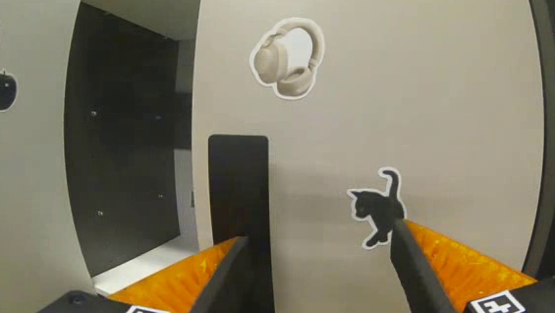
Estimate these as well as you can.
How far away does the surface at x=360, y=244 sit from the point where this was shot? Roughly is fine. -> Approximately 0.20 m
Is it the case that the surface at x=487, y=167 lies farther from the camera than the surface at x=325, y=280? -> No
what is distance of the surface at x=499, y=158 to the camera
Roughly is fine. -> Approximately 0.18 m
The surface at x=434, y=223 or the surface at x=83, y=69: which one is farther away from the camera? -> The surface at x=83, y=69
